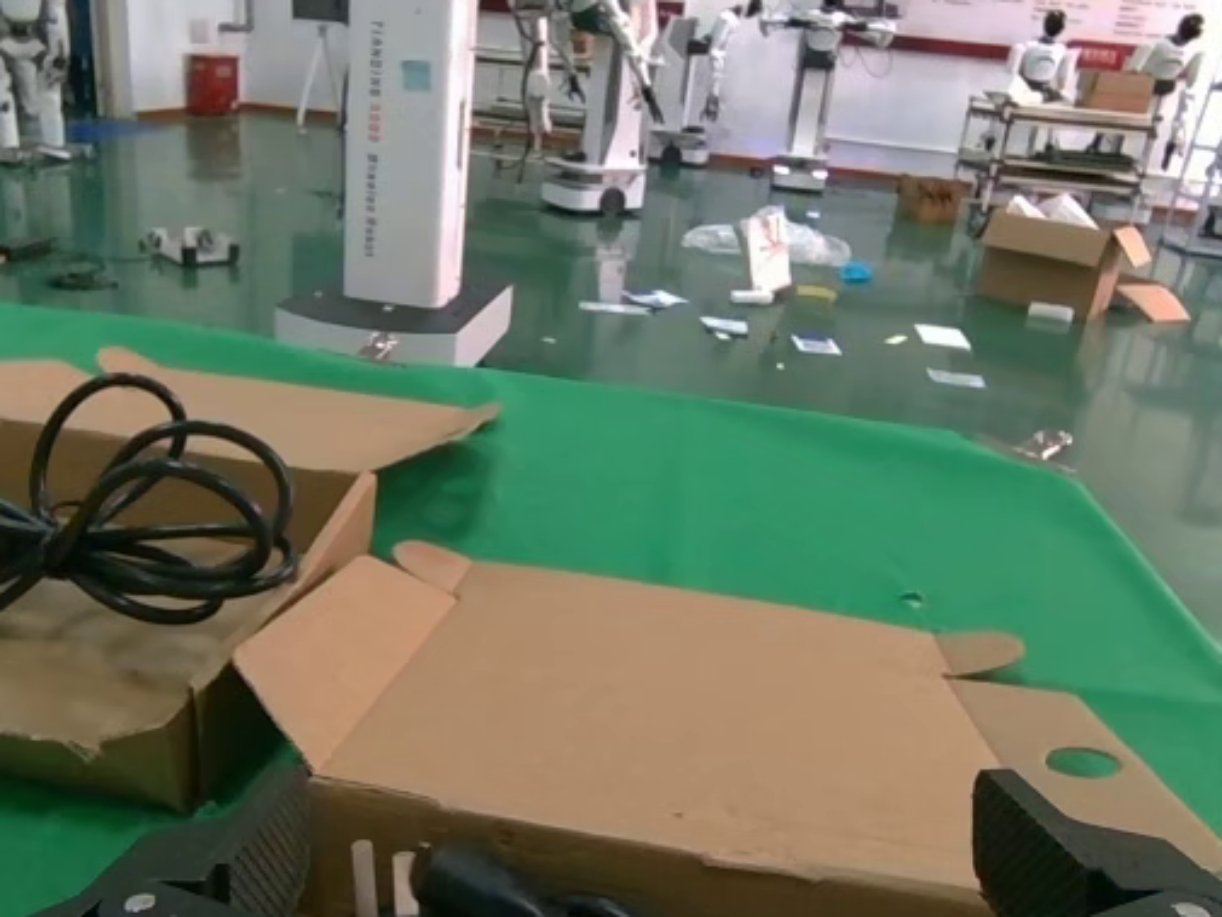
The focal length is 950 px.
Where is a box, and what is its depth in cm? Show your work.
Location: (744, 768)
Endpoints: (277, 720), (1200, 824)
Size in pixels = √((1200 − 277)² + (824 − 720)²) = 929 px
Actual size ≈ 30.3 cm
Depth = focal length × actual size ÷ size in pixels = 950 × 30.3 ÷ 929 = 31.0 cm
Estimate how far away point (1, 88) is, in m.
5.157
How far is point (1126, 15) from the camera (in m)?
6.189
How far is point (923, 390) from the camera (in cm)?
332.6
